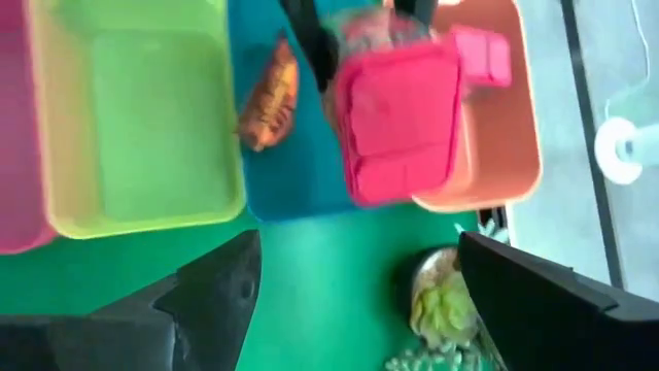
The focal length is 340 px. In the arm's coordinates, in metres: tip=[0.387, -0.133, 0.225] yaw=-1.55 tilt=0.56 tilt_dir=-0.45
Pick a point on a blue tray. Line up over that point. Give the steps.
Blue tray: at (293, 173)
Going straight down, the gripper lands at: (279, 237)
Error right in the image ≈ 0.012 m
Error up in the image ≈ 0.062 m
Image right, in the arm's axes = (cos(yaw), sin(yaw)) = (cos(-1.55), sin(-1.55)) = (0.021, -1.000)
Image up, in the arm's axes = (-sin(yaw), cos(yaw)) = (1.000, 0.021)
Move = error right · image right + error up · image up = 0.012 · (0.021, -1.000) + 0.062 · (1.000, 0.021) = (0.062, -0.011) m
Goal = tip + move = (0.387, -0.133) + (0.062, -0.011) = (0.449, -0.144) m
Length of the move = √(0.062² + (-0.011)²) = 0.063 m
Lined up before the move (within 0.02 m)? 0.063 ≥ 0.02, so no
